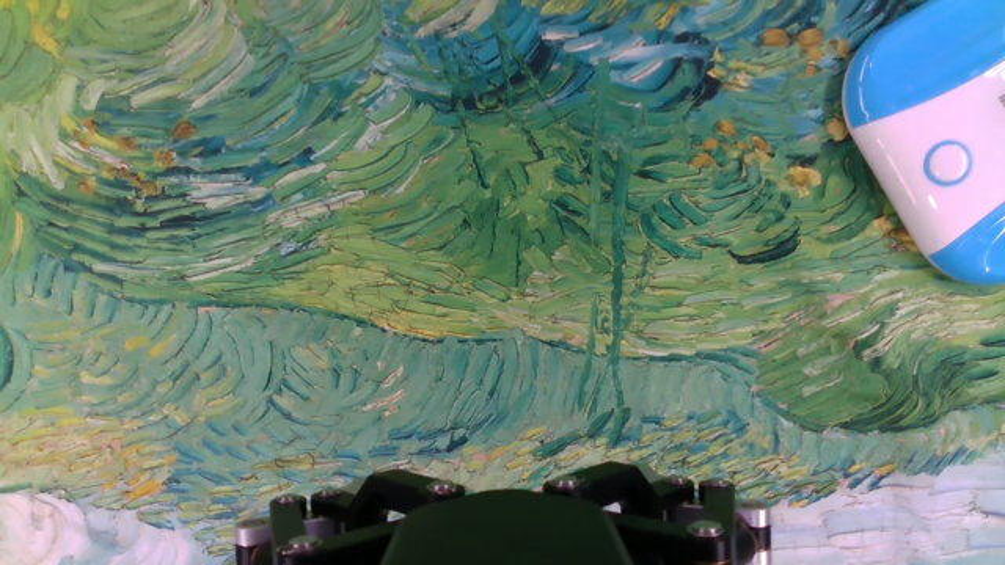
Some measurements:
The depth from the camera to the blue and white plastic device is 42.0 cm.
